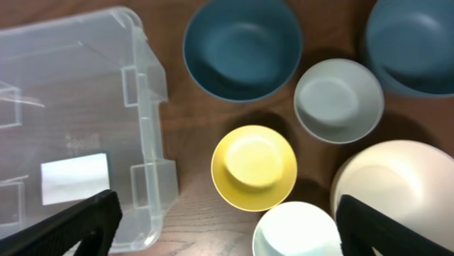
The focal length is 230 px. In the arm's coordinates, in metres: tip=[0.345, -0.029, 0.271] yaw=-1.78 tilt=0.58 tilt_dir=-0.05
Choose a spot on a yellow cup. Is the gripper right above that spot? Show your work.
Yellow cup: pixel (254, 169)
Going straight down, the gripper lands at: (243, 174)
Gap right in the image ≈ 0.017 m
Gap up in the image ≈ 0.008 m
Image right, in the arm's axes = (cos(yaw), sin(yaw)) = (cos(-1.78), sin(-1.78)) = (-0.208, -0.978)
Image up, in the arm's axes = (-sin(yaw), cos(yaw)) = (0.978, -0.208)
Move = gap right × image right + gap up × image up = 0.017 × (-0.208, -0.978) + 0.008 × (0.978, -0.208) = (0.004, -0.018) m
New position = tip + move = (0.345, -0.029) + (0.004, -0.018) = (0.349, -0.047) m
Length of the move = √(0.004² + (-0.018)²) = 0.018 m
Lined up (within 0.02 m)? 0.018 < 0.02, so yes
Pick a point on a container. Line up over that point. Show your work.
Container: pixel (84, 87)
Going straight down, the gripper lands at: (243, 174)
Gap right in the image ≈ -0.282 m
Gap up in the image ≈ 0.148 m
Image right, in the arm's axes = (cos(yaw), sin(yaw)) = (cos(-1.78), sin(-1.78)) = (-0.208, -0.978)
Image up, in the arm's axes = (-sin(yaw), cos(yaw)) = (0.978, -0.208)
Move = gap right × image right + gap up × image up = -0.282 × (-0.208, -0.978) + 0.148 × (0.978, -0.208) = (0.203, 0.245) m
New position = tip + move = (0.345, -0.029) + (0.203, 0.245) = (0.548, 0.216) m
Length of the move = √(0.203² + 0.245²) = 0.318 m
Lined up already (within 0.02 m)? 0.318 ≥ 0.02, so no
